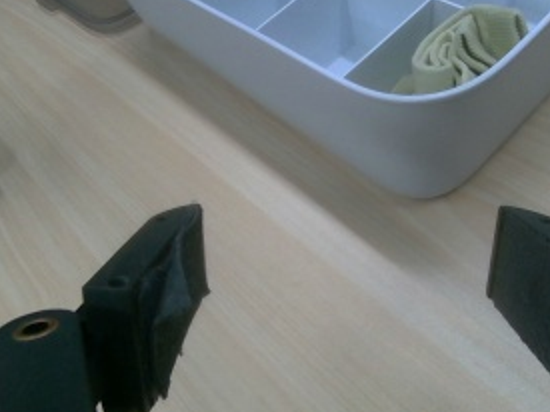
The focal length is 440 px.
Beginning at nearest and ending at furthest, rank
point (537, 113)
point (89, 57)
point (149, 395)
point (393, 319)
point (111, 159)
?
point (149, 395), point (393, 319), point (537, 113), point (111, 159), point (89, 57)

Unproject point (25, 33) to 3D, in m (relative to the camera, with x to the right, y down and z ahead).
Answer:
(-0.229, -0.159, 0.414)

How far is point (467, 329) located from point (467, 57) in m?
0.12

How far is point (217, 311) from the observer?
0.22m

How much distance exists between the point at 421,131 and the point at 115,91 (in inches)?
9.95

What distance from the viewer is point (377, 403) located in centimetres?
17.5

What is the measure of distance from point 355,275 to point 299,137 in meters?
0.09

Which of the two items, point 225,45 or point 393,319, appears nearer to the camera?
point 393,319

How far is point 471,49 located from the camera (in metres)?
0.18

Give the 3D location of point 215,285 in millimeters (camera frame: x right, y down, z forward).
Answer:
(-30, 40, 225)

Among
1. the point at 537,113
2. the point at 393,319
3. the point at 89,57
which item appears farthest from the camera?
the point at 89,57

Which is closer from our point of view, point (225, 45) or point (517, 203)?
point (517, 203)

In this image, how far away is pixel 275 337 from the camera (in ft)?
0.66

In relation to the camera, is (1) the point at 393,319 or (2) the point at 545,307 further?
(1) the point at 393,319

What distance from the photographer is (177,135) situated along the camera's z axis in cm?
28.8

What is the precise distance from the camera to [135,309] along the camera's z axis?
6.8 cm

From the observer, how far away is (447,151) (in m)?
0.17

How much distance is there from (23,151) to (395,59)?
272mm

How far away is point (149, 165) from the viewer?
0.28 metres

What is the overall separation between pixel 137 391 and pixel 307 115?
6.60 inches

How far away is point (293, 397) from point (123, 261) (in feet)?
0.45

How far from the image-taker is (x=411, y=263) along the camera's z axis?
0.650ft

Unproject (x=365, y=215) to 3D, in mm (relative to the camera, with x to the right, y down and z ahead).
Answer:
(46, 5, 218)
